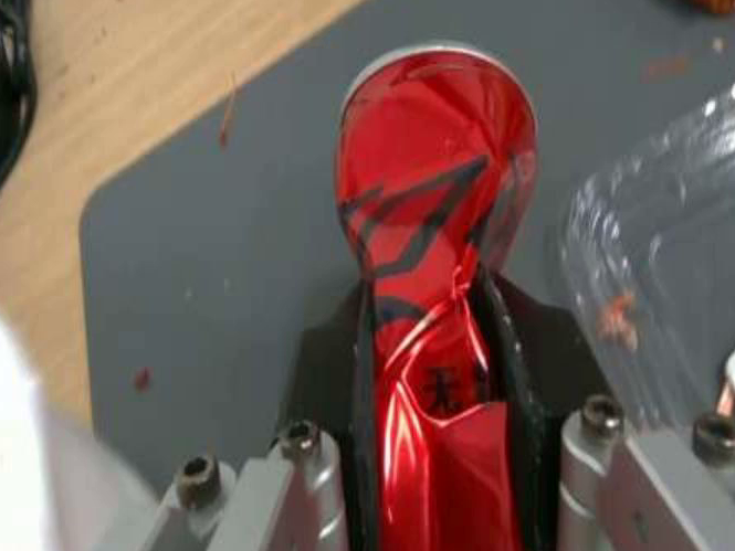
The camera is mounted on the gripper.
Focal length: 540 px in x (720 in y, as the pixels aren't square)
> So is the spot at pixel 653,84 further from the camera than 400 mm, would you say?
no
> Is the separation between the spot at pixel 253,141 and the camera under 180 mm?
no
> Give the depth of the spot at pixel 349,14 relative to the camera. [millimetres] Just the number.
283
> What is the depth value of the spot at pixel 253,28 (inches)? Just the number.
12.0
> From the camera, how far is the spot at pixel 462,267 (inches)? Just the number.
5.2
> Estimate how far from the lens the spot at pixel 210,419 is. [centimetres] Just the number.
21.9
